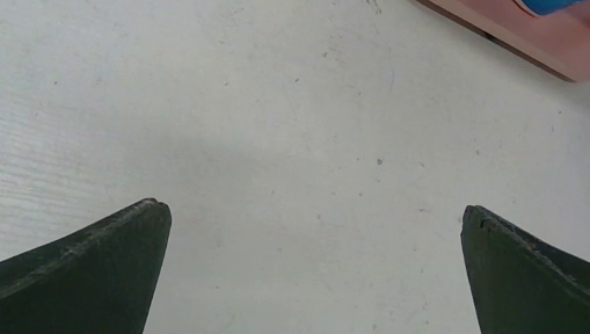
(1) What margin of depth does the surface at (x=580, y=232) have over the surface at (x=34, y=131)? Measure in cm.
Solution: 25.4 centimetres
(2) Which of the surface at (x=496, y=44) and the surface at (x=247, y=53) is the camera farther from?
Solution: the surface at (x=496, y=44)
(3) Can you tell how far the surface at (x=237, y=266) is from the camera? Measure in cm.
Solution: 29.1 centimetres
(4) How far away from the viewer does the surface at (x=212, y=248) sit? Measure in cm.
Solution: 28.5 centimetres
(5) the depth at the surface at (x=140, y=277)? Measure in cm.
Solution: 13.3 centimetres
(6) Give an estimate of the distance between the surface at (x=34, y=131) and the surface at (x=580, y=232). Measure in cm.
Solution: 49.9 centimetres
